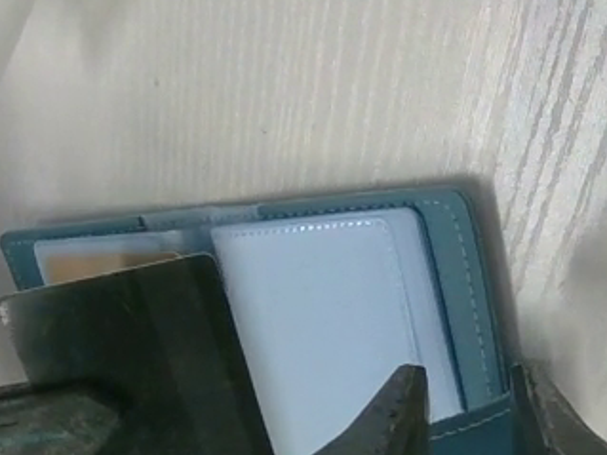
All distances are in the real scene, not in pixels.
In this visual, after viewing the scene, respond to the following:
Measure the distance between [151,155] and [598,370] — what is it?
0.427ft

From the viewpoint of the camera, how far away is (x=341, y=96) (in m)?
0.188

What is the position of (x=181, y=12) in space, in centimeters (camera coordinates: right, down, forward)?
(-2.7, -5.1, 21.1)

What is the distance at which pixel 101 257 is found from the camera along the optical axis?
0.244m

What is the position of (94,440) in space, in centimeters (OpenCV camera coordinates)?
(-5.2, 5.5, 22.3)

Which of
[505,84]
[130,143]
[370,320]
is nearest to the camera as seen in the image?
[505,84]

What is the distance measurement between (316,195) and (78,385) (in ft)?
0.269

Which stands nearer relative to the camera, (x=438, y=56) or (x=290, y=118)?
(x=438, y=56)

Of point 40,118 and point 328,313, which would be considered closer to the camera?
point 328,313

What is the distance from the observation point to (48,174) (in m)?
0.262

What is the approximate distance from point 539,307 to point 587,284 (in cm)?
1.3

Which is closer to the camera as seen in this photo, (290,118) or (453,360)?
(453,360)

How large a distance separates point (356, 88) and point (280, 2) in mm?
26

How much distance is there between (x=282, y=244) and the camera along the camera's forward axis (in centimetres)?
19.7

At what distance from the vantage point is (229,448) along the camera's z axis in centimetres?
22.3

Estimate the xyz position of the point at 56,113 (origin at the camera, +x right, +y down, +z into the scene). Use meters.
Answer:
(-0.067, -0.031, 0.251)

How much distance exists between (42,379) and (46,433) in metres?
0.016

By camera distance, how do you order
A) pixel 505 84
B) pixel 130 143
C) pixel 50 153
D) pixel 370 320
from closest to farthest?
pixel 505 84 → pixel 370 320 → pixel 130 143 → pixel 50 153

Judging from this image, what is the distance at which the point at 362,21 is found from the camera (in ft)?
0.589

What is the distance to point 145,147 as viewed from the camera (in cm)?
23.3

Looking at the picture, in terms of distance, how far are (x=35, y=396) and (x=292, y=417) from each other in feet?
0.210

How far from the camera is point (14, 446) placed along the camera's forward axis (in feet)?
0.728

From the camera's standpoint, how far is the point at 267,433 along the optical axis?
0.222 metres
